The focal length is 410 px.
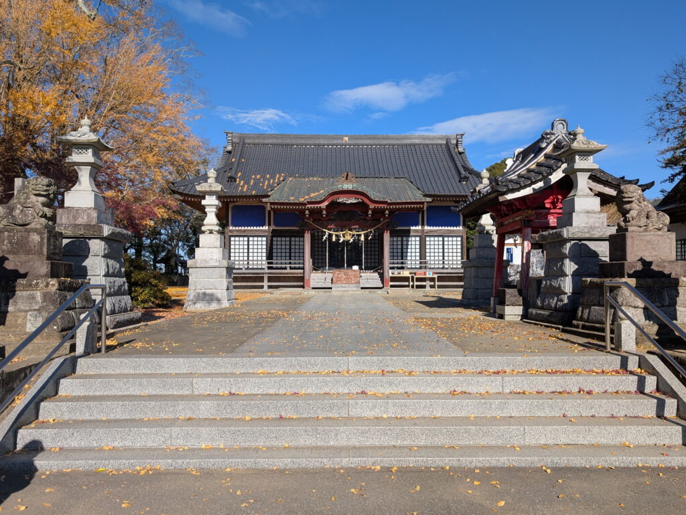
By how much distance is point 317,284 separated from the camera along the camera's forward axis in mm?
23002

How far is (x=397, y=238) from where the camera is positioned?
24945mm

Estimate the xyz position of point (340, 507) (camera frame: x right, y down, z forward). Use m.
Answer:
(-0.01, 1.90, 3.09)

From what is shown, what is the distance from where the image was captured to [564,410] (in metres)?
4.30

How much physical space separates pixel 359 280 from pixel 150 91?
44.9ft

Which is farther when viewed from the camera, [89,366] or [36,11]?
[36,11]

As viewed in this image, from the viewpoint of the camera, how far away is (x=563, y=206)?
796cm

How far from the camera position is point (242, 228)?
24458 mm

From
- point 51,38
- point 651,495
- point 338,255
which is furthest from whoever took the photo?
point 338,255

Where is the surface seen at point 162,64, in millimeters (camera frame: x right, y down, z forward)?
(-6227, -6642, 14036)

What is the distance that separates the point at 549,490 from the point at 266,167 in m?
26.1

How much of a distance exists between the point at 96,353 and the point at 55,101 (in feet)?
27.6

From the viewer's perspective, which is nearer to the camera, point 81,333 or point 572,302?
point 81,333

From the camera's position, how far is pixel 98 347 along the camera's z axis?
569 centimetres

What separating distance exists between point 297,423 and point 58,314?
9.07 feet

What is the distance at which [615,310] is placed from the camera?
229 inches

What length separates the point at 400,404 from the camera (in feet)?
14.1

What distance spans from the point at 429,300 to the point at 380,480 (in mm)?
12587

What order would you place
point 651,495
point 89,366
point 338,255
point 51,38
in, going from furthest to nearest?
point 338,255 > point 51,38 > point 89,366 > point 651,495

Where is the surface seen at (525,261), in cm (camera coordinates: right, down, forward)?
(457, 11, 1018)

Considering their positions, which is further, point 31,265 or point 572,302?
point 572,302

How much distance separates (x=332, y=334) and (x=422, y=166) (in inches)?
899

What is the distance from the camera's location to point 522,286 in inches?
398
